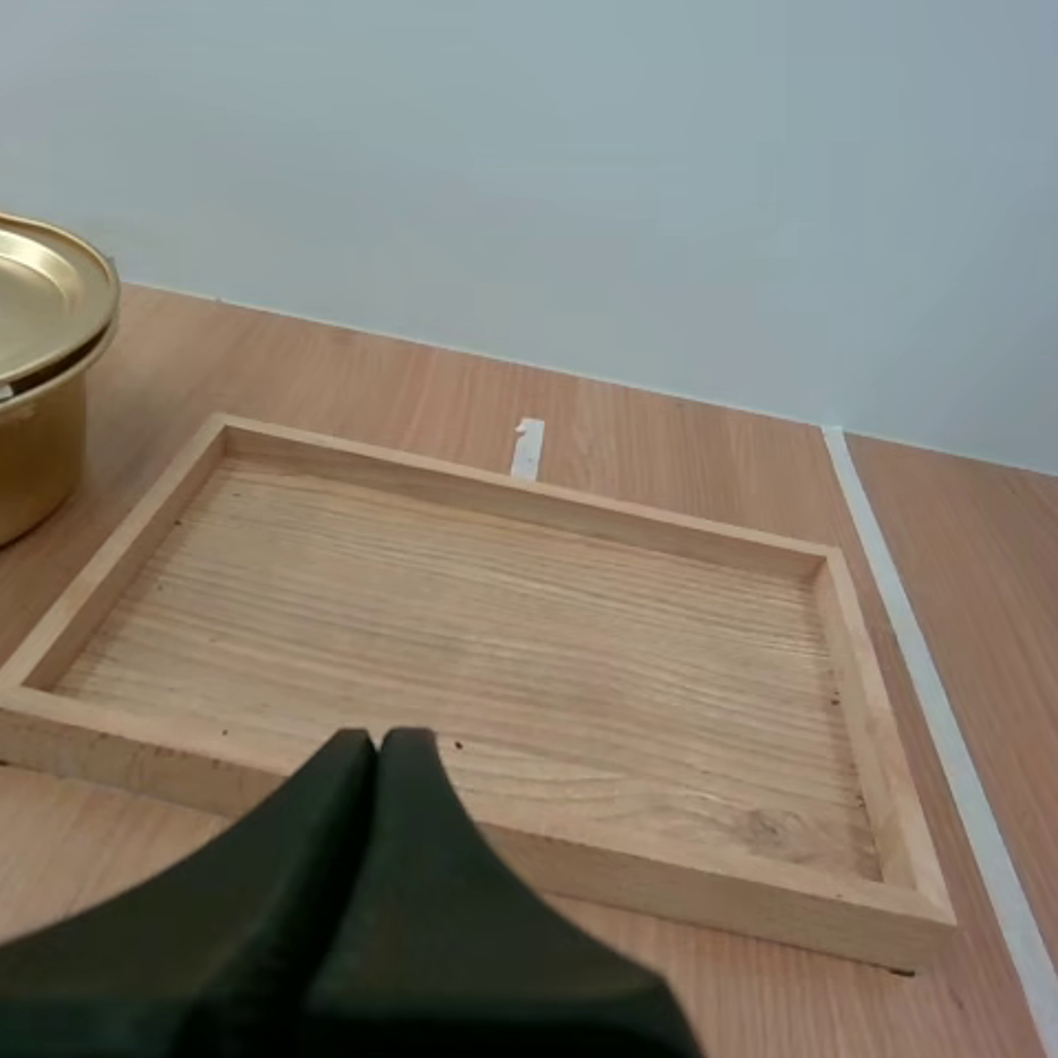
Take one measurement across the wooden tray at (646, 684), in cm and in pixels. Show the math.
Real span ≈ 25.9 cm
Edges: (74, 583), (907, 768)
Span in pixels = √((907 − 74)² + (768 − 583)²) = 853 px
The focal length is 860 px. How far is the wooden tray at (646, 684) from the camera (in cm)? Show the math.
Distance from the camera = focal length × real span ÷ span in pixels = 860 × 25.9 ÷ 853 = 26.1 cm
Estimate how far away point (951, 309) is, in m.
0.427
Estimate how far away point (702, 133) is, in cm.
39.4
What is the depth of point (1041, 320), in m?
0.424
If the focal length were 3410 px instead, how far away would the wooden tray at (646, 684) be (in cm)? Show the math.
Distance from the camera = focal length × real span ÷ span in pixels = 3410 × 25.9 ÷ 853 = 103.5 cm
